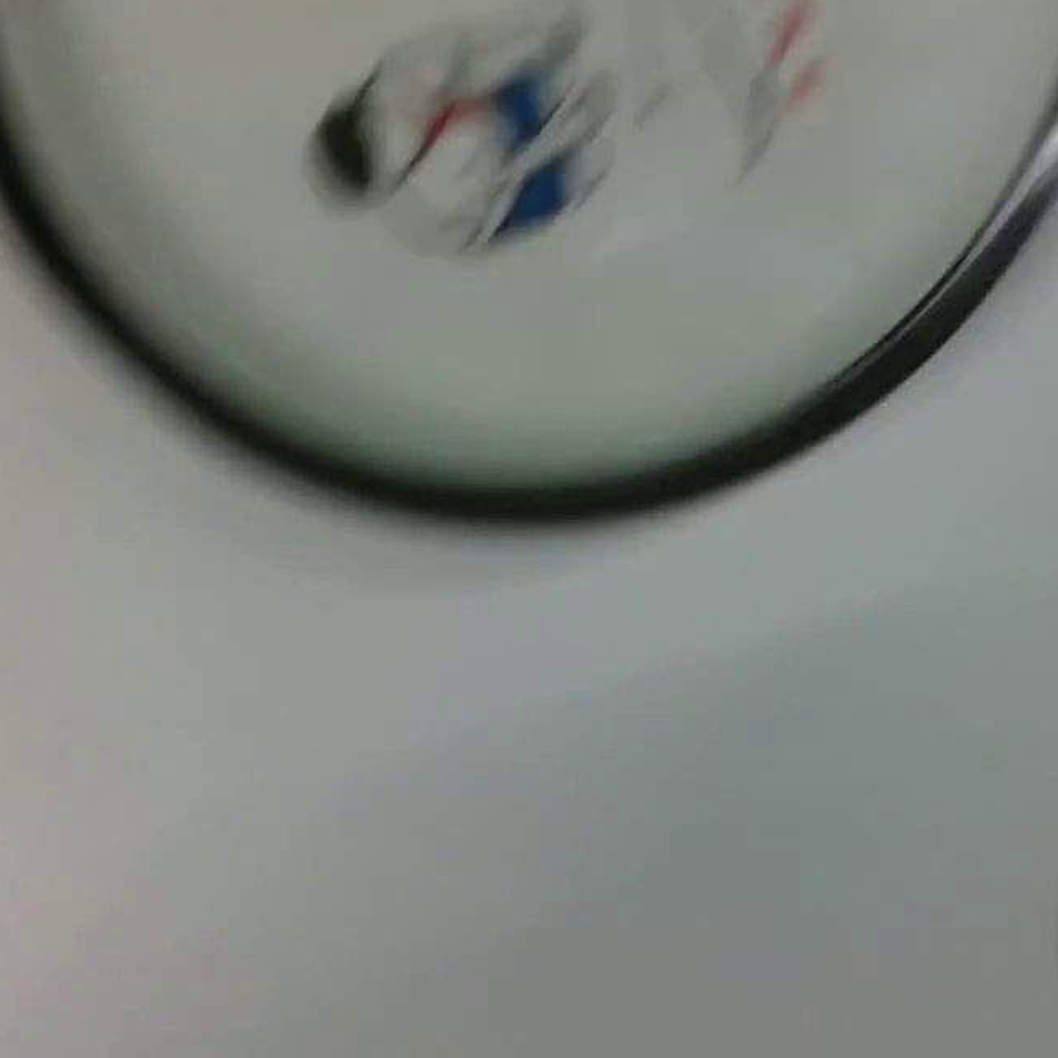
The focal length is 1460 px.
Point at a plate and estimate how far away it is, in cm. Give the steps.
Location: (532, 182)
Edge pixels: (0, 203), (1044, 203)
Span in pixels = 1044 - 0 = 1044 px
Actual span ≈ 17.3 cm
Distance from the camera = focal length · actual span / span in pixels = 1460 · 17.3 / 1044 = 24.2 cm
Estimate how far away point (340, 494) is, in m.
0.24
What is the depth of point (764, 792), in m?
0.26
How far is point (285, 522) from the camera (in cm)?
24.4
